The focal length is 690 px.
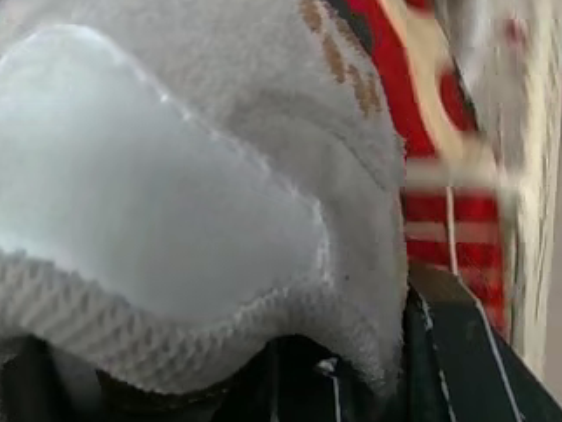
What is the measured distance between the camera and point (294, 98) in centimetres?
6.7

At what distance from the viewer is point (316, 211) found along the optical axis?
0.062 metres

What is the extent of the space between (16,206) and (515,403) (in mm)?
49

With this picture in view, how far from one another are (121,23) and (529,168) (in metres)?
0.086

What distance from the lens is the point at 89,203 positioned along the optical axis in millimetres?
56

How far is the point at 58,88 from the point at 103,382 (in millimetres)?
35

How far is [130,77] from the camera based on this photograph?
0.191 ft

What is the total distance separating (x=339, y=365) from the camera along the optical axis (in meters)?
0.067

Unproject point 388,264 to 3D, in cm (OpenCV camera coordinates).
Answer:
(1.1, 0.6, 7.1)

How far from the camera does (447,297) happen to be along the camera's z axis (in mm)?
78

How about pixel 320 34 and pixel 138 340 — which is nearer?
pixel 138 340

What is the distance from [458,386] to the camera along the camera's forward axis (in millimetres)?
65

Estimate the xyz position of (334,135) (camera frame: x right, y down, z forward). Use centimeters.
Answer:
(0.5, -0.8, 6.8)

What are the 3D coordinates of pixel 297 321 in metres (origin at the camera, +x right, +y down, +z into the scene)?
(0.001, 0.010, 0.061)

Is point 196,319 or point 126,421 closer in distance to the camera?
point 196,319

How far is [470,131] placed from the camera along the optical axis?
0.428 ft

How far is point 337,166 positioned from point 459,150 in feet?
0.221

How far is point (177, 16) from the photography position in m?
0.064
